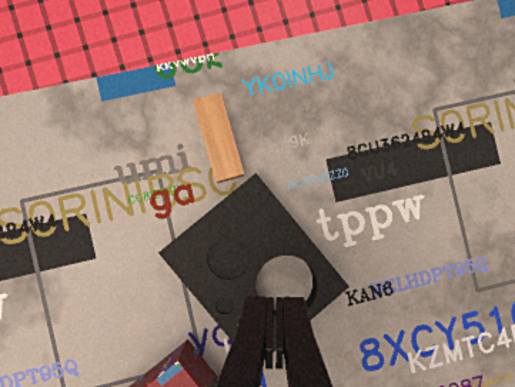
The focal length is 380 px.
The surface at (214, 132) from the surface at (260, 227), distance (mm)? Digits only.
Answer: 72
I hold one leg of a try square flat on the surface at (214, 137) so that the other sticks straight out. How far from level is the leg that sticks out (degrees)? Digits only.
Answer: 90
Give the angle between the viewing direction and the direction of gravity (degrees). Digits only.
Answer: 4
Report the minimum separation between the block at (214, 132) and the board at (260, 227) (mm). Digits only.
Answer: 5
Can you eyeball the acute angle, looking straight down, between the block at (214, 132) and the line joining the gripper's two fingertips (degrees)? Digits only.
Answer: 73
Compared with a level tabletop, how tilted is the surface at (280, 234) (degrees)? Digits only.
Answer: 0
